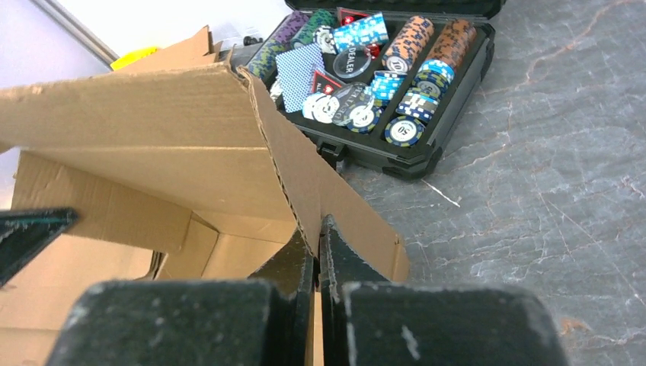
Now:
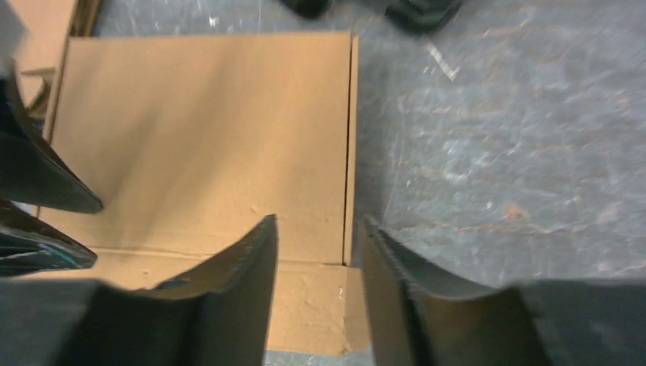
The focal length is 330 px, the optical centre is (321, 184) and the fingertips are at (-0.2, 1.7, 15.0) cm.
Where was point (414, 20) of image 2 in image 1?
[407, 171]
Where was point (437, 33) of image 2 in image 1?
[432, 174]
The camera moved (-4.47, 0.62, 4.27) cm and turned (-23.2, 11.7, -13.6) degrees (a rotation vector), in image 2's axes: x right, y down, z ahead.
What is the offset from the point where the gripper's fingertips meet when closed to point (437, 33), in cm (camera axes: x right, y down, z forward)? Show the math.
In image 1: (432, 174)
Lens distortion: small
Without the rotation = (432, 174) rotated by (23.2, -11.7, 13.6) degrees = (382, 56)
Disparity in x = 382 - 437 = -55 px
Pixels from centre = 382 - 321 = 61 px
Depth = (focal length × move right - pixels from centre × move ahead) / disparity = (330 × (-4.47) - 61 × 4.27) / (-55) = (-1475.1 - 260.47) / (-55) = -1735.57 / (-55) = 31.6 cm
Right of the camera = (x - centre x) × depth / focal length = (437 - 321) × 31.6 / 330 = 11.1 cm
Down from the camera = (y - centre y) × depth / focal length = (33 - 184) × 31.6 / 330 = -14.5 cm
Offset = (right, down, depth) - fingertips = (11.1, -14.5, 31.6) - (-0.2, 1.7, 15.0) = (11.3, -16.2, 16.6) cm
If I closed now, would that point be between the fingertips? no
